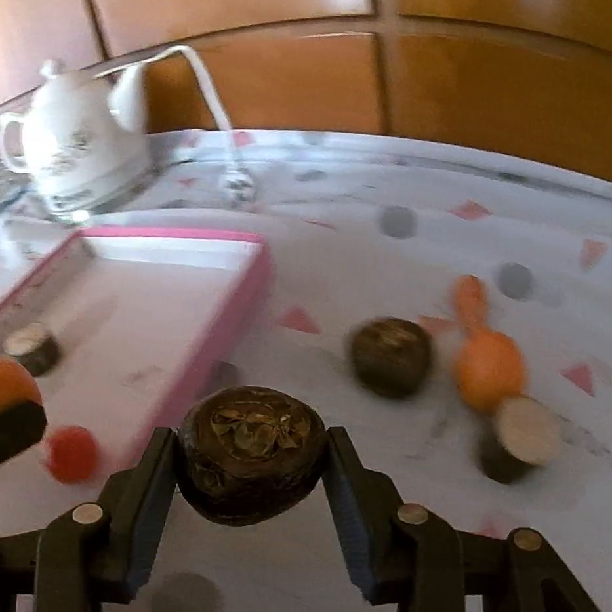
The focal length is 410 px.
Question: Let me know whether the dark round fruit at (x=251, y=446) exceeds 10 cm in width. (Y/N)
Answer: N

